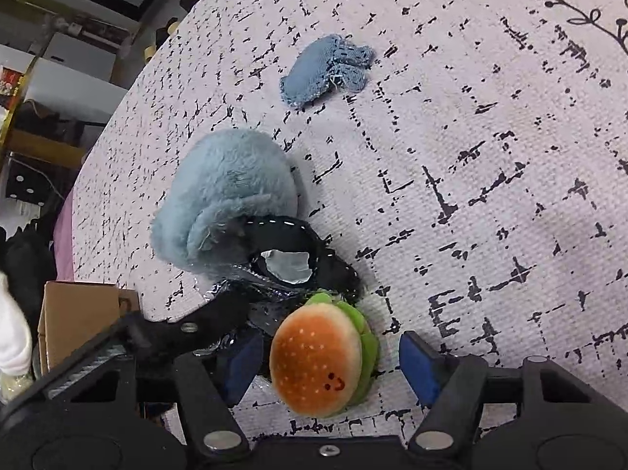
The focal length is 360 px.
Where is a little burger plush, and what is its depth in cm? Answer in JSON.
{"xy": [319, 362], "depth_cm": 15.5}
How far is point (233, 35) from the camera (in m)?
0.32
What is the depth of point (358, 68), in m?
0.21
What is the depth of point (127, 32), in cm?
244.0
